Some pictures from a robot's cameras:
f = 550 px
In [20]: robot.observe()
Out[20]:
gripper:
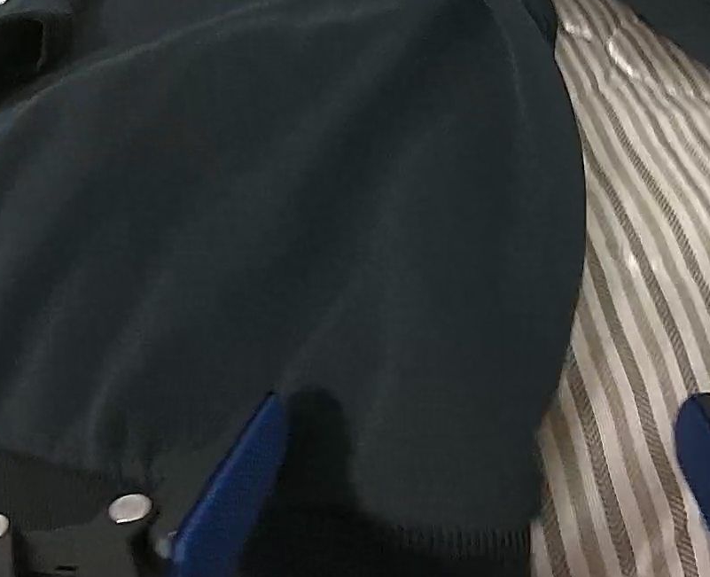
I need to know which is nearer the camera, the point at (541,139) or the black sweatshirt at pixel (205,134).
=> point at (541,139)
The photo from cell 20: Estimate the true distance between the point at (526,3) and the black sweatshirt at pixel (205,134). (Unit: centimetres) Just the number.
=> 15.3
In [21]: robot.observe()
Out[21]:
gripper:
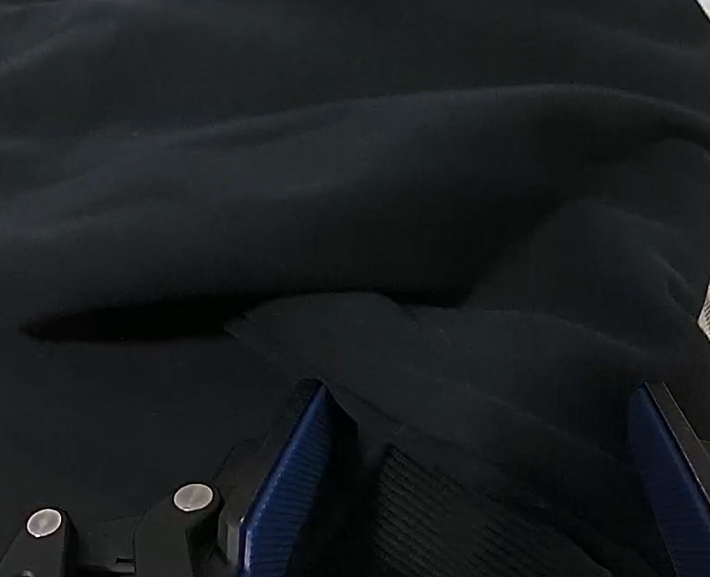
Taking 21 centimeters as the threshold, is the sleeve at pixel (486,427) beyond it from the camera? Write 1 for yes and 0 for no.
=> 0
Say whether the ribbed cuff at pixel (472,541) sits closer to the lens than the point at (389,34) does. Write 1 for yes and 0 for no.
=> 1
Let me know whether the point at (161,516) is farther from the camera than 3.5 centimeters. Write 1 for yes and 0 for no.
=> 1
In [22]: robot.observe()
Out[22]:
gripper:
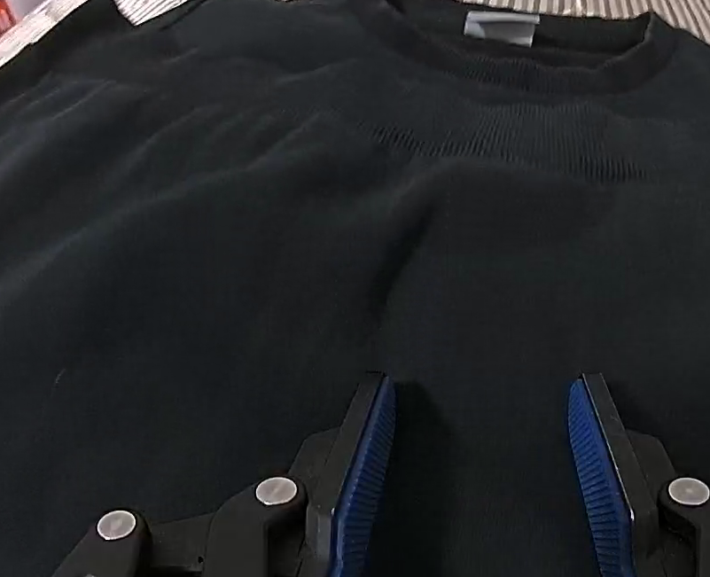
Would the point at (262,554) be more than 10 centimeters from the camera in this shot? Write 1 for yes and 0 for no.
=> 0
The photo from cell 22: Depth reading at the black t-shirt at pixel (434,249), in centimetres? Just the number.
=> 15.4
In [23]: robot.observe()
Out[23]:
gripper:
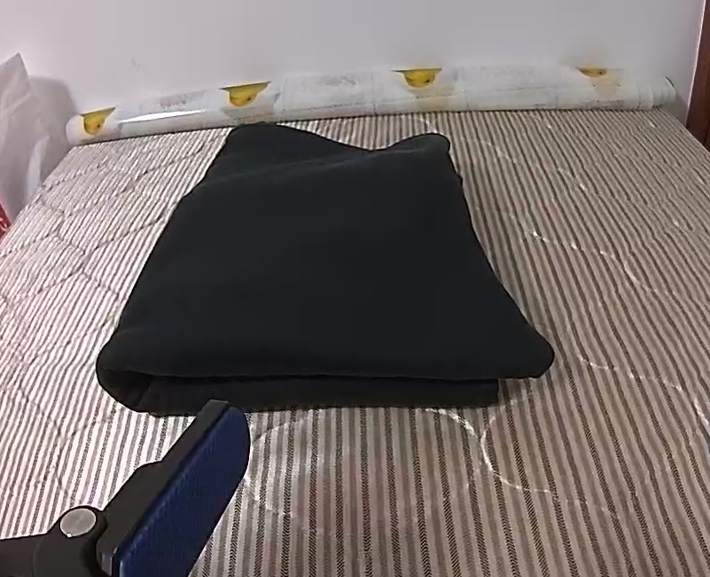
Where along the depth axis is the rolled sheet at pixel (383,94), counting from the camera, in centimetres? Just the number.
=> 72.5
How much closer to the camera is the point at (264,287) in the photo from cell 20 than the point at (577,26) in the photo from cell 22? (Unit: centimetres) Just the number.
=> 8.8
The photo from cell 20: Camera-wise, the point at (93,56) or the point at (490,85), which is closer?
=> point at (490,85)
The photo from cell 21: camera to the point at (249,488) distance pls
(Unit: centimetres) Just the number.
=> 8.4
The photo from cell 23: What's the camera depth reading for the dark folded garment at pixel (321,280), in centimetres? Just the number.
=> 39.5
